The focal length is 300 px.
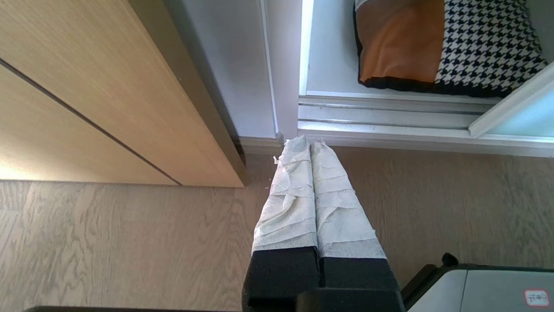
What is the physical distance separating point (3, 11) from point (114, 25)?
74mm

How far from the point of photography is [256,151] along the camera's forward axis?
73.7 cm

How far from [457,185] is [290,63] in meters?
0.533

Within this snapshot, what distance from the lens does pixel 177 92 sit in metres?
0.308

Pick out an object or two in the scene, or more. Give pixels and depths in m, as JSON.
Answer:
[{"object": "bottom shelf", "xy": [326, 78], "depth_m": 0.736}]

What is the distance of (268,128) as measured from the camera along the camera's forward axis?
2.131ft

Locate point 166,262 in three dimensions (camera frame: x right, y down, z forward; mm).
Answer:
(-246, 236, 661)

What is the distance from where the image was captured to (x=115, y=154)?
50.5 centimetres

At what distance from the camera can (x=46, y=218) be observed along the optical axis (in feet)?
2.302

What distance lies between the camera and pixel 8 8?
0.214m

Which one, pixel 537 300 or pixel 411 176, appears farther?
pixel 411 176

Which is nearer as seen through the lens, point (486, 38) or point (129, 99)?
point (129, 99)

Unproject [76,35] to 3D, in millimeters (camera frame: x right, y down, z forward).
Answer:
(-157, -95, 236)

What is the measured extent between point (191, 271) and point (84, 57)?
518 mm

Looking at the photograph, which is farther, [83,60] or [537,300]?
[537,300]

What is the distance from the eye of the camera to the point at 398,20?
61.7 cm

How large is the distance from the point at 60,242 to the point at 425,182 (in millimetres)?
865

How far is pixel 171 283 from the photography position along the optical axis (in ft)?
2.115
